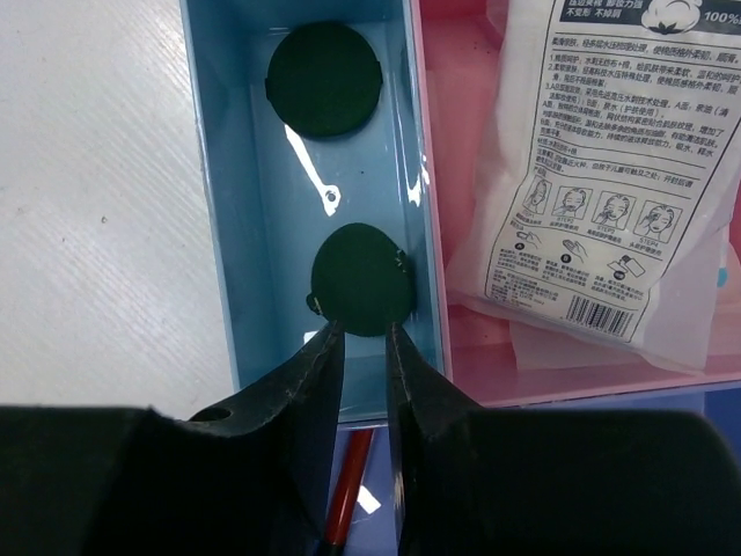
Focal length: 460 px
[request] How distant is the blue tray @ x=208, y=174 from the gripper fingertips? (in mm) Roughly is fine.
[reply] 72 mm
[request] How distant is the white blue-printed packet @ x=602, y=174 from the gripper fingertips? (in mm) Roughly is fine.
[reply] 88 mm
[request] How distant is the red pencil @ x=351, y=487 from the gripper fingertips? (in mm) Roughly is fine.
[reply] 115 mm
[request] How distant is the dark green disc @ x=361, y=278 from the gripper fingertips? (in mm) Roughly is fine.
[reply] 59 mm
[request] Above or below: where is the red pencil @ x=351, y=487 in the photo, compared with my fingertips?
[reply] below
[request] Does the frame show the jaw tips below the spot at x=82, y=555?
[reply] no
